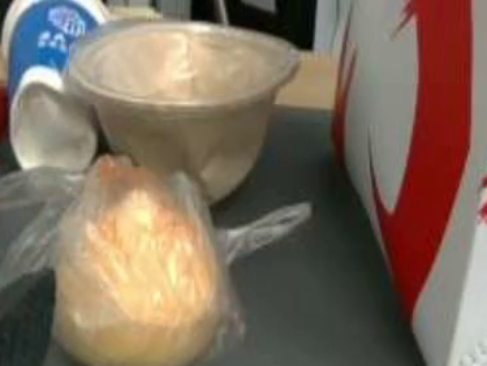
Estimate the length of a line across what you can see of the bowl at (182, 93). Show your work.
Actual span ~ 14.2 cm
Endpoints: (75, 46), (266, 130)
Span in pixels = sqrt((266 - 75)**2 + (130 - 46)**2) = 209 px
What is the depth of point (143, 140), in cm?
38.3
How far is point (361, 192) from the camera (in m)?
0.42
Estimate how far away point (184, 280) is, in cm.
27.8
